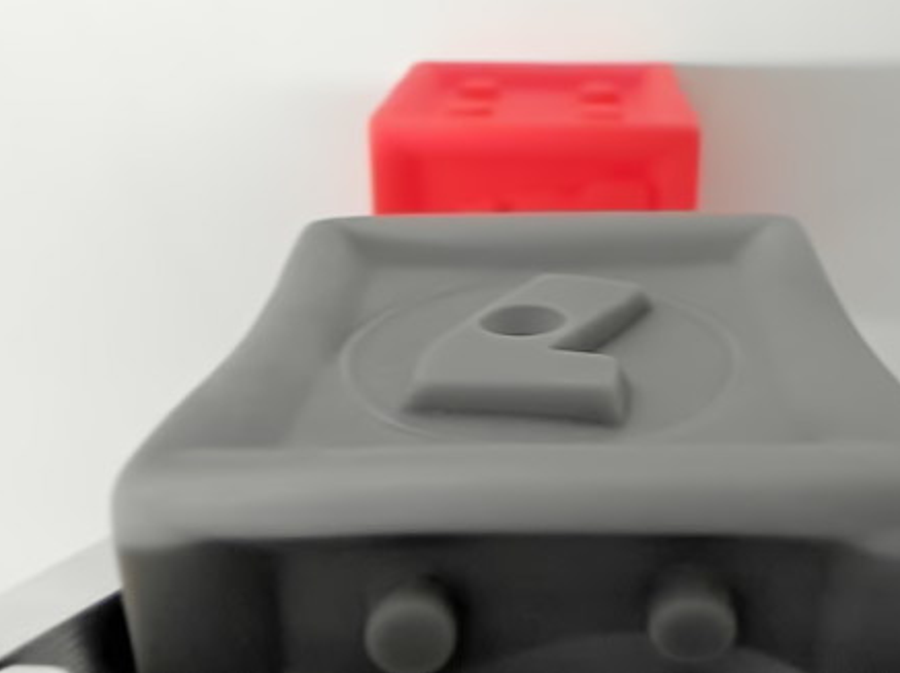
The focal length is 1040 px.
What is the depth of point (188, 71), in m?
0.22
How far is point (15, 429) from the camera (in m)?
0.24
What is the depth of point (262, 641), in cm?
7.4
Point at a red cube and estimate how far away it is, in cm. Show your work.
Location: (468, 136)
Edge pixels: (371, 138), (699, 138)
Apparent size = 699 - 371 = 328 px
Physical size ≈ 5.4 cm
Depth = focal length × physical size / apparent size = 1040 × 5.4 / 328 = 17.1 cm
